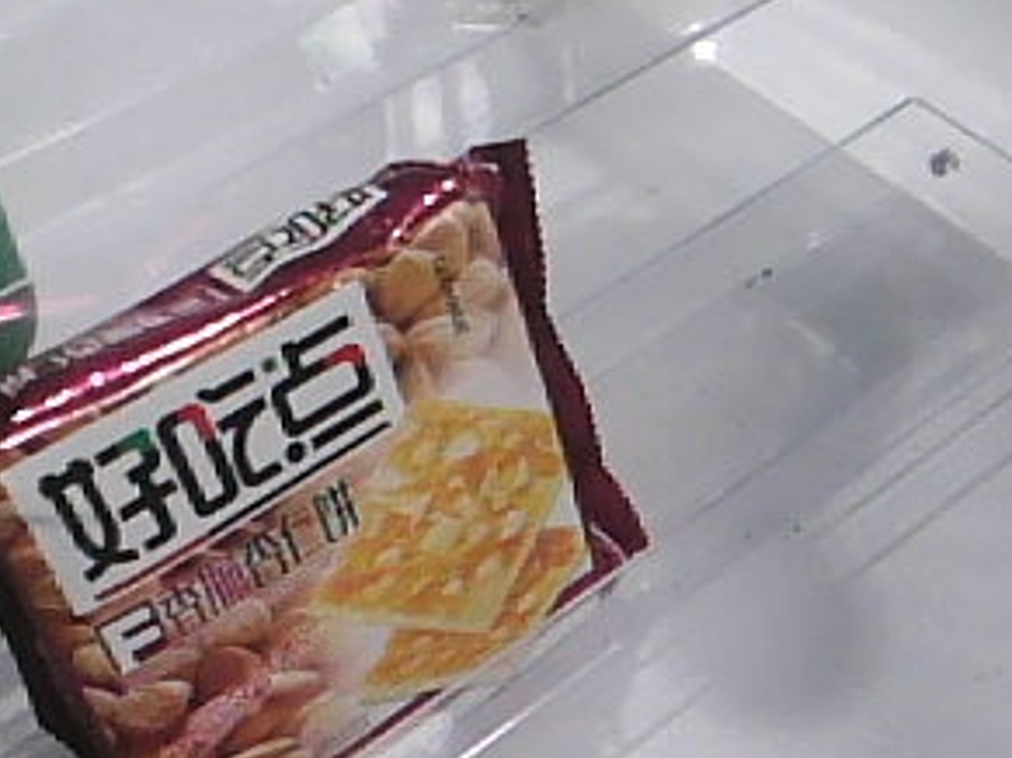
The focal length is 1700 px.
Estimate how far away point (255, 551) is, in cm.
34.8
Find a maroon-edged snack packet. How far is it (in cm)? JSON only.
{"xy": [262, 509], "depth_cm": 34.5}
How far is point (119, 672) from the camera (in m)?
0.341
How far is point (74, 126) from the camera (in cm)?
55.9
